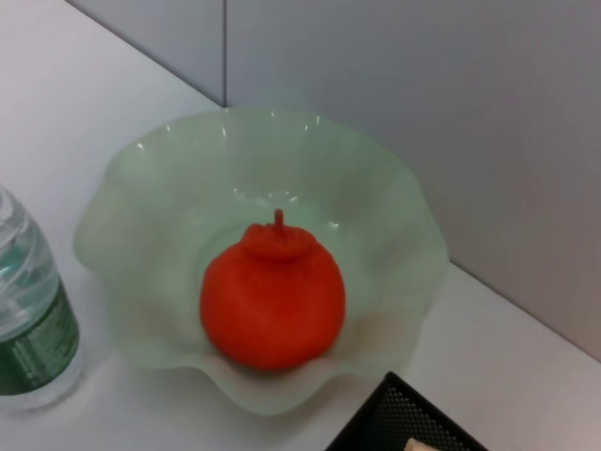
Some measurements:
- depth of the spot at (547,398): 0.351 m
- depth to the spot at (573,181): 0.312 m
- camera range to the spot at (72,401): 0.317 m
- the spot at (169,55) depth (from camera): 0.493 m
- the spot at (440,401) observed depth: 0.341 m
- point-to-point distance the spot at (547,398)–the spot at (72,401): 0.278 m
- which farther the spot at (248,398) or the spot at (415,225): The spot at (415,225)
